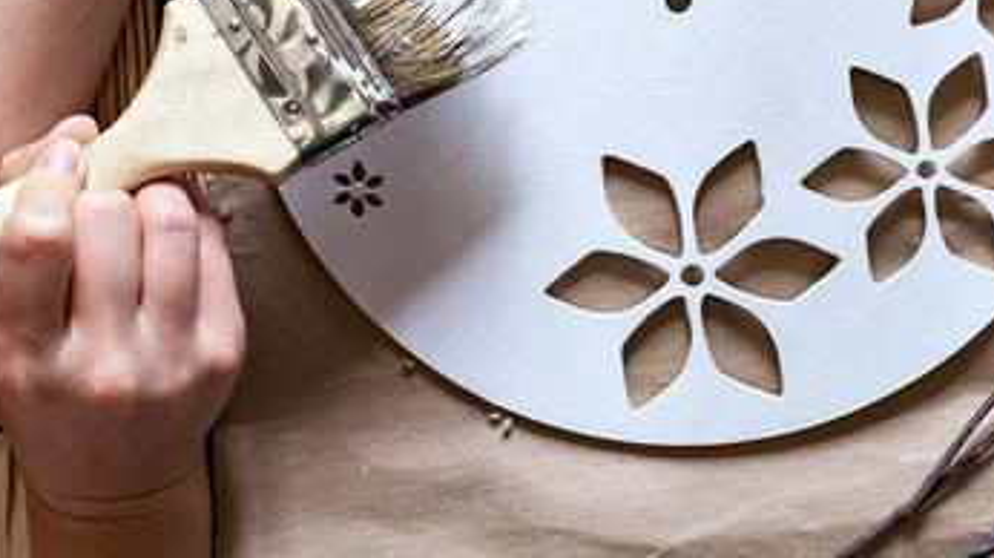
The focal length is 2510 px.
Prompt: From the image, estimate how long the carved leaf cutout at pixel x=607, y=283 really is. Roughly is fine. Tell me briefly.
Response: Around 40mm long.

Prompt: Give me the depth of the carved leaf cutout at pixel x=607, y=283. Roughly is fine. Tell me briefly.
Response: 860mm, roughly.

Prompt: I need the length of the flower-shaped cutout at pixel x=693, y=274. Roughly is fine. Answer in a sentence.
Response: I'd say 99mm.

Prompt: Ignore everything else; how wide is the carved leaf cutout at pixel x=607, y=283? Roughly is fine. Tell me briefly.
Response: About 21mm.

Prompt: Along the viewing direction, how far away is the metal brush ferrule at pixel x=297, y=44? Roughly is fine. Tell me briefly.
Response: Approximately 787mm.

